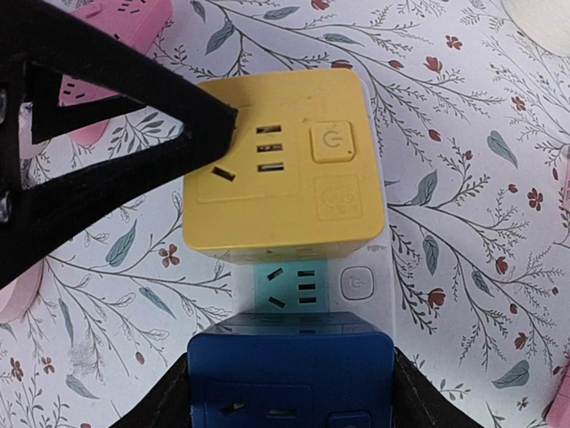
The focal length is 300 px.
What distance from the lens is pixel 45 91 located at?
107 millimetres

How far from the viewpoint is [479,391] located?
0.144 meters

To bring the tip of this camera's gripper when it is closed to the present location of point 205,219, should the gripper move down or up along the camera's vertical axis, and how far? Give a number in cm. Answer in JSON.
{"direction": "up", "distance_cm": 5.0}

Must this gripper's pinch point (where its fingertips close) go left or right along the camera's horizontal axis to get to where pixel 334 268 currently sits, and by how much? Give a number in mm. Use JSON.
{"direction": "right", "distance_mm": 21}

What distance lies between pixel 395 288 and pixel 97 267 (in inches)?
7.41

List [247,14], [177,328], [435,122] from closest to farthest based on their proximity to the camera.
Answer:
1. [177,328]
2. [435,122]
3. [247,14]

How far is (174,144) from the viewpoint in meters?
0.075

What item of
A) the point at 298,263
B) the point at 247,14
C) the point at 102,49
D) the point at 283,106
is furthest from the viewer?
the point at 247,14

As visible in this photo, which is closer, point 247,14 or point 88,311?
point 88,311

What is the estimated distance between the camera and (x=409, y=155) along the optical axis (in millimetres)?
179

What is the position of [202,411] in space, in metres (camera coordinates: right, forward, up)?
(-0.025, 0.074, -0.058)

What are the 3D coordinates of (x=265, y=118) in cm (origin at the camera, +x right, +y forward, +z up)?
(-0.6, 9.1, 2.9)

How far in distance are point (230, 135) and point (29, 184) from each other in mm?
225

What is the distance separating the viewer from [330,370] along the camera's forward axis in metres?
0.074

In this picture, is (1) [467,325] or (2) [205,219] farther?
(1) [467,325]

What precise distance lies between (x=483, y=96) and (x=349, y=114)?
173 millimetres

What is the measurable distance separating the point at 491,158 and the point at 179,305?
0.226 metres

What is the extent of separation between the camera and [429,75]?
0.192 m

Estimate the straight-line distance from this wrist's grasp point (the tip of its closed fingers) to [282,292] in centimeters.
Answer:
4.6

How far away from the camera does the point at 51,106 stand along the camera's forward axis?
0.112 meters

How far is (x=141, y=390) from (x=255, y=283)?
4.44 inches

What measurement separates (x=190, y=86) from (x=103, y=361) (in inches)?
7.28

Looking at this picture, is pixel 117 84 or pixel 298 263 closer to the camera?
pixel 117 84

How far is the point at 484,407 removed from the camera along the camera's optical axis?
0.141 meters

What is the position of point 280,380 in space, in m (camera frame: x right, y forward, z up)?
(-0.002, 0.075, -0.046)

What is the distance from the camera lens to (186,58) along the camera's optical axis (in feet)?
0.673

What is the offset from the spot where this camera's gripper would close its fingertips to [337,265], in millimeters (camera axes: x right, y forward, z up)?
(22, 44, 28)
